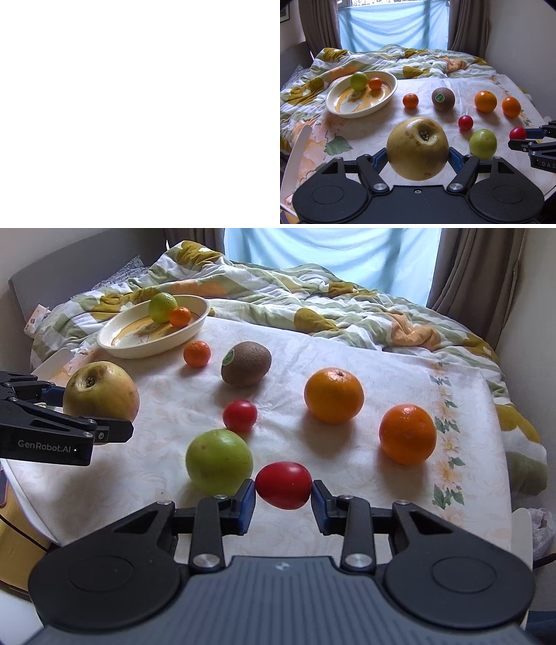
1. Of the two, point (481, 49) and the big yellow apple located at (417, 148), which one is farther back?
Point (481, 49).
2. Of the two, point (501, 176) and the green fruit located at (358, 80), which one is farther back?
The green fruit located at (358, 80).
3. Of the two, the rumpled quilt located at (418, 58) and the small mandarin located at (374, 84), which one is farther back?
The rumpled quilt.
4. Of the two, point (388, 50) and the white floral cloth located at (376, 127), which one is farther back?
Point (388, 50).
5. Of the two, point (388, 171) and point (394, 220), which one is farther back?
Point (388, 171).
